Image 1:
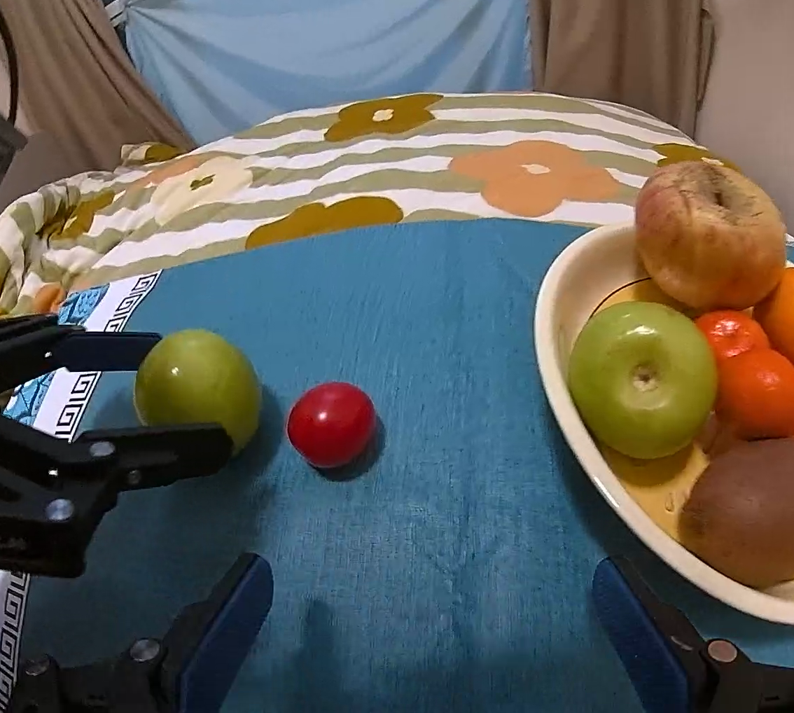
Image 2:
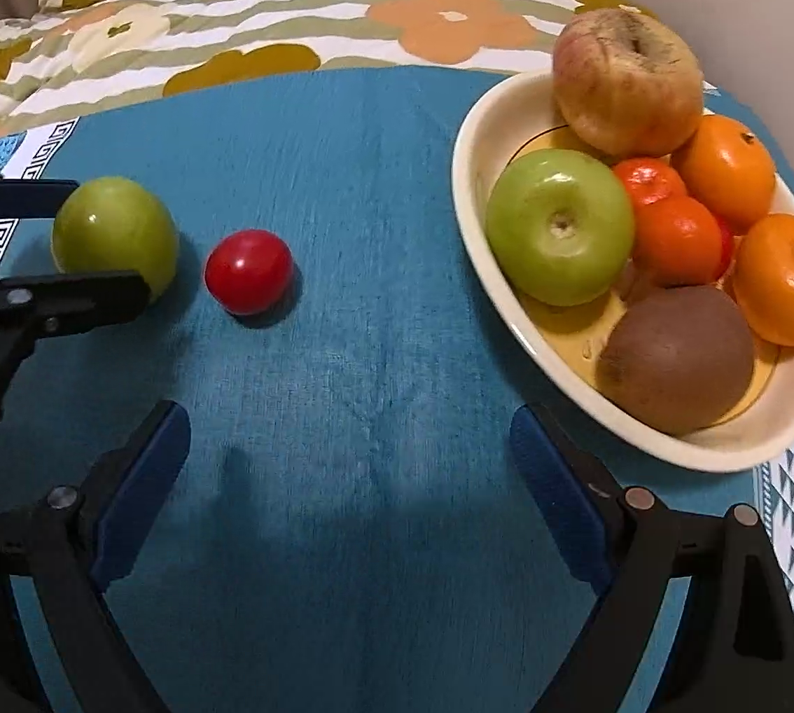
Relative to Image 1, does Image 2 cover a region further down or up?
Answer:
Down.
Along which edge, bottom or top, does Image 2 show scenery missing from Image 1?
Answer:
Bottom.
